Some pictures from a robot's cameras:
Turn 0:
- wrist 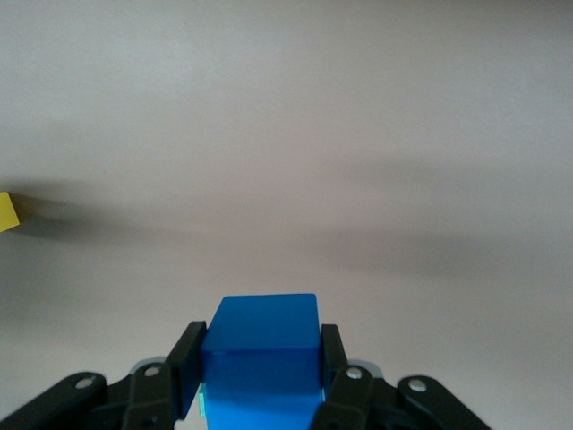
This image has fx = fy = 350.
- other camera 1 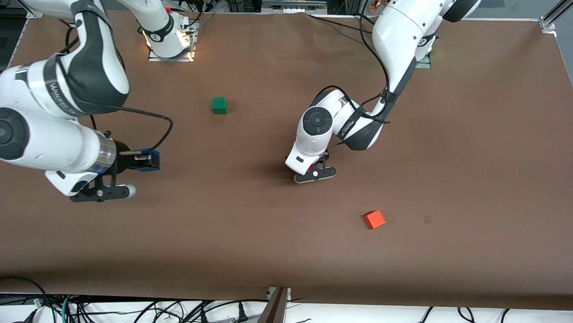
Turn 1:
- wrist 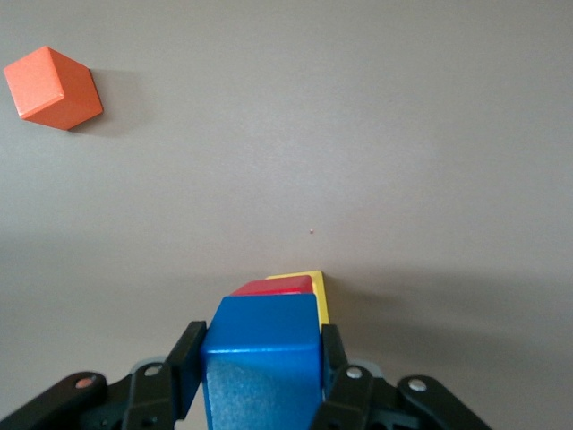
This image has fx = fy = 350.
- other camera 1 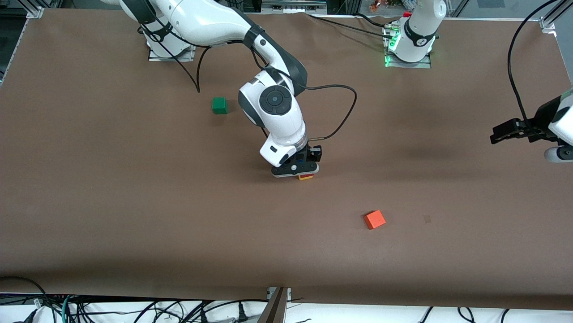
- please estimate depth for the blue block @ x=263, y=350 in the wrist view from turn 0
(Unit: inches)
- about 5.4 in
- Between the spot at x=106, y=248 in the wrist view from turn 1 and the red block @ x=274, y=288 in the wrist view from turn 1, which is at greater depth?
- the spot at x=106, y=248 in the wrist view from turn 1
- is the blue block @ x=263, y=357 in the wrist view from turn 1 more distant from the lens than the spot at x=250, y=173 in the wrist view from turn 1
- no
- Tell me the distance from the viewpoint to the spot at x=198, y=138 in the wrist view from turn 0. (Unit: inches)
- about 17.8 in
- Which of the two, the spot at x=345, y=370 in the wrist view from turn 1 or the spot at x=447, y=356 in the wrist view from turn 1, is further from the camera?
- the spot at x=447, y=356 in the wrist view from turn 1
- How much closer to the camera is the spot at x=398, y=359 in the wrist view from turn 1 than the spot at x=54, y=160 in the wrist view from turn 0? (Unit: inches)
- 6.9 in
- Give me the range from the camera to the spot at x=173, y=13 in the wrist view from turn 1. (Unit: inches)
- about 13.0 in
